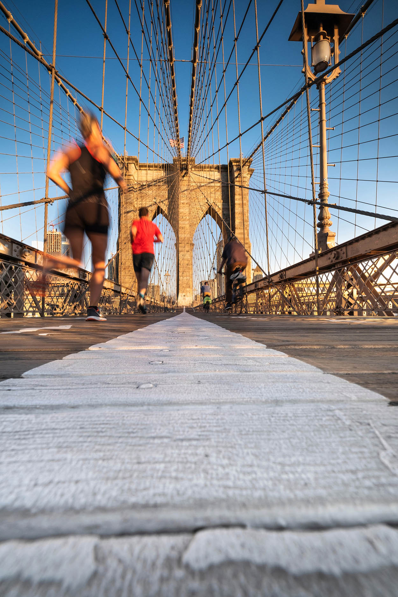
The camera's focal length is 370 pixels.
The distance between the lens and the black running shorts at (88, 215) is 356.0 cm.
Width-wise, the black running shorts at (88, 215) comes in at 33.3 cm.
